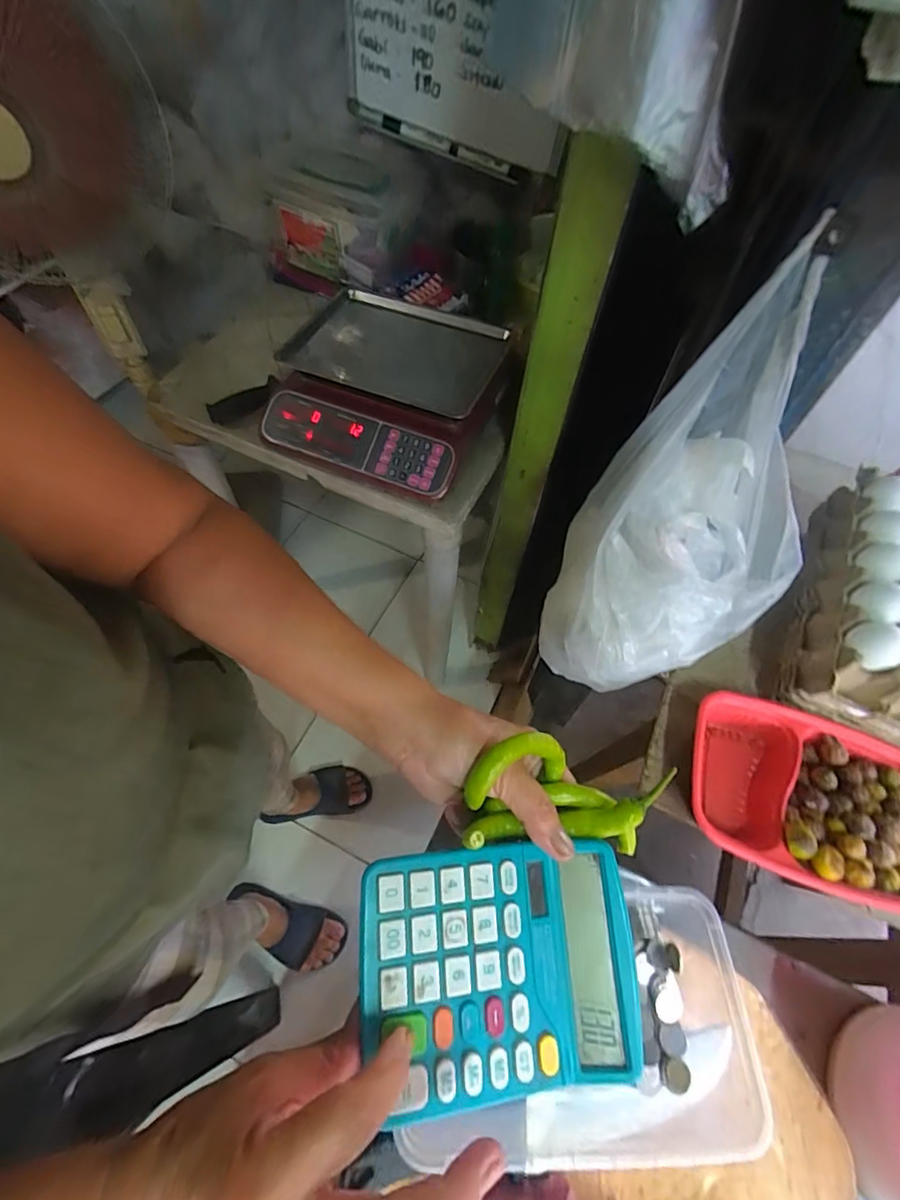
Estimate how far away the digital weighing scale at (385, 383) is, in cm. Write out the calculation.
Edge pixels: (276, 354), (486, 423)
Actual size ≈ 35.3 cm
Size in the image = √((486 - 276)² + (423 - 354)²) = 221 px
Focal length ≈ 510 px
Depth = focal length · actual size / size in the image = 510 · 35.3 / 221 = 81.5 cm
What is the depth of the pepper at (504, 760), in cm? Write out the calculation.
Edge pixels: (462, 788), (564, 752)
Actual size ≈ 6.5 cm
Size in the image = √((564 - 462)² + (788 - 752)²) = 108 px
Depth = focal length · actual size / size in the image = 510 · 6.5 / 108 = 30.7 cm
